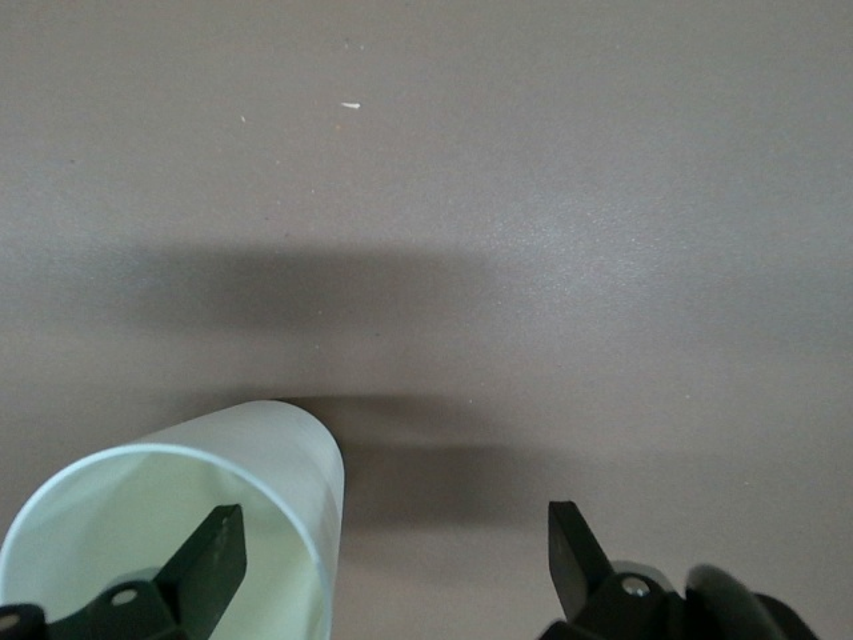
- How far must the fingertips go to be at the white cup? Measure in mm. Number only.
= 84
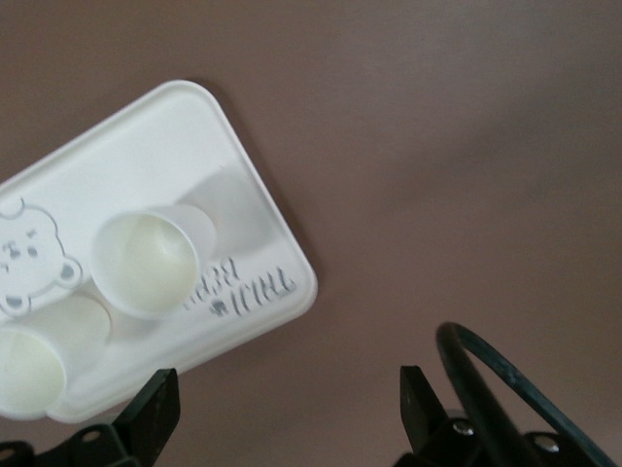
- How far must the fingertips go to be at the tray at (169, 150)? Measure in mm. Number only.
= 227
